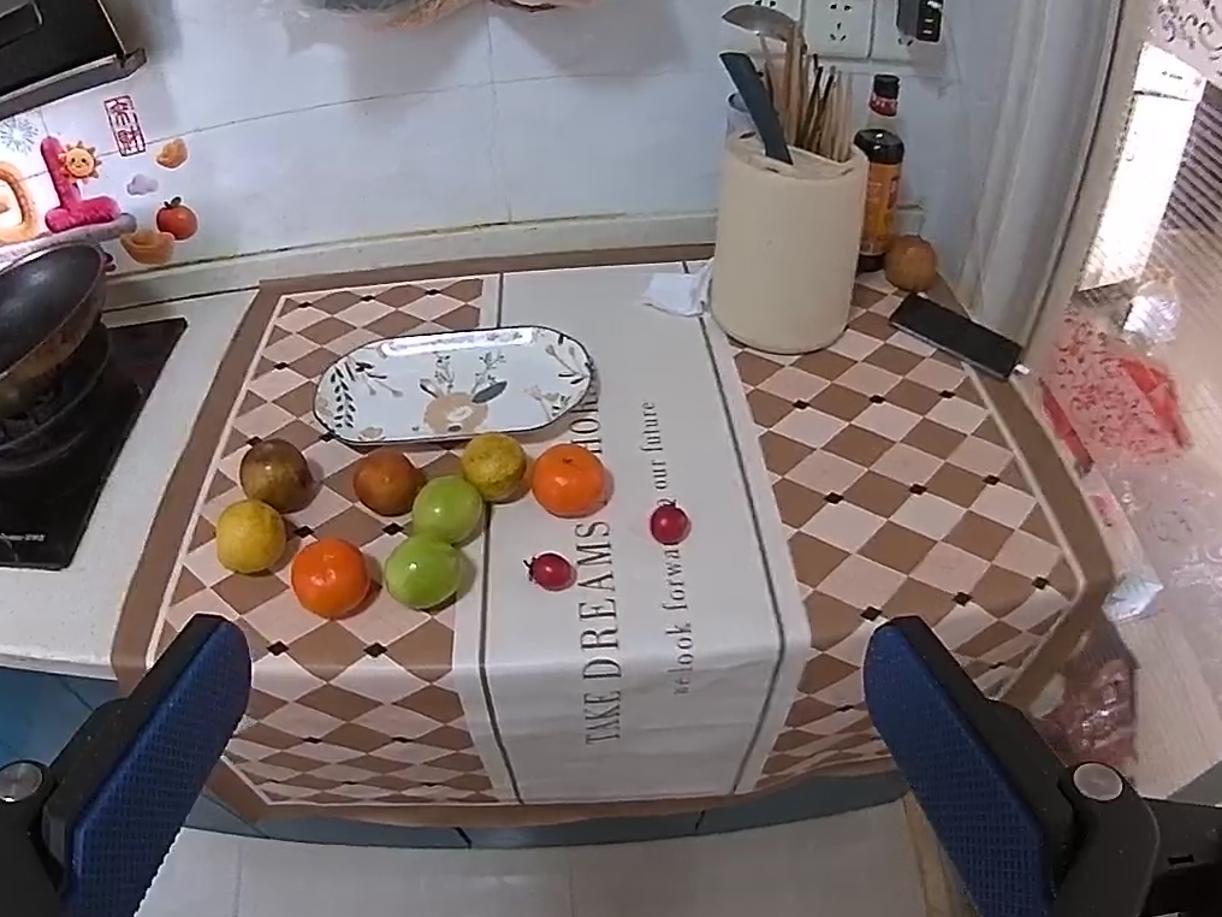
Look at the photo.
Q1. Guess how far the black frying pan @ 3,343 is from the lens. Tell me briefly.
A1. The depth is 762 mm.

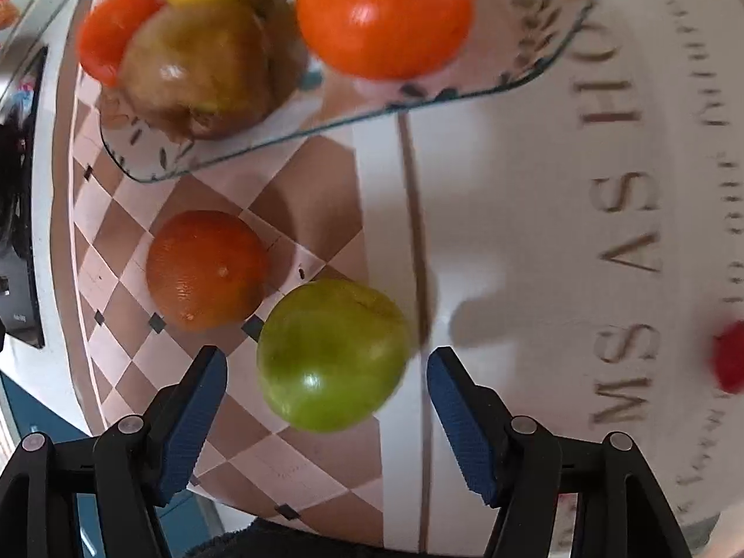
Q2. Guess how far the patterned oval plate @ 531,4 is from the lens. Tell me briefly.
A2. The depth is 97 mm.

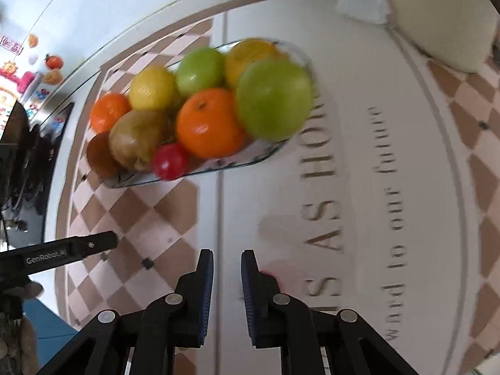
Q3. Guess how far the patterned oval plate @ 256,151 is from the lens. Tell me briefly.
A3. The depth is 171 mm.

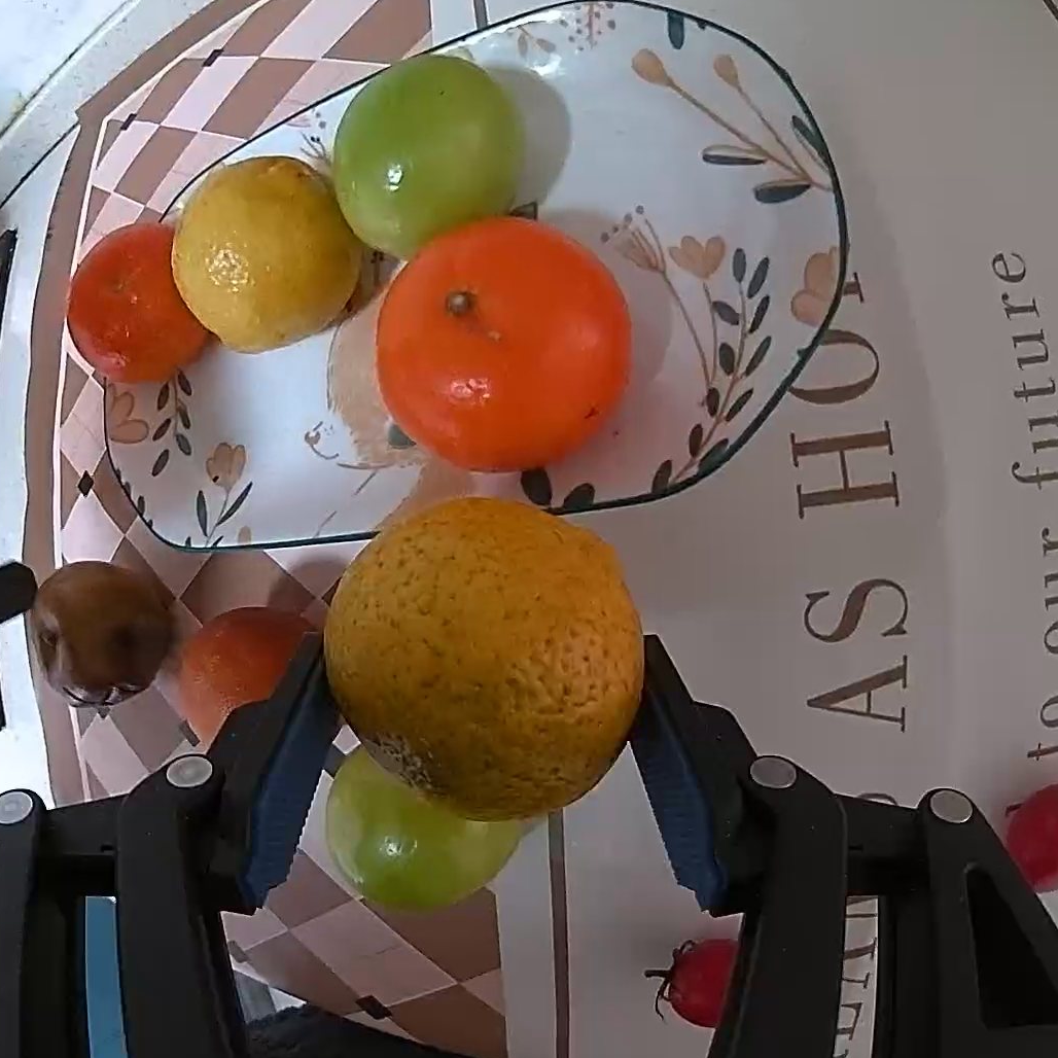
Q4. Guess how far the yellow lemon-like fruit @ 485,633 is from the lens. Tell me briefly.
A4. The depth is 90 mm.

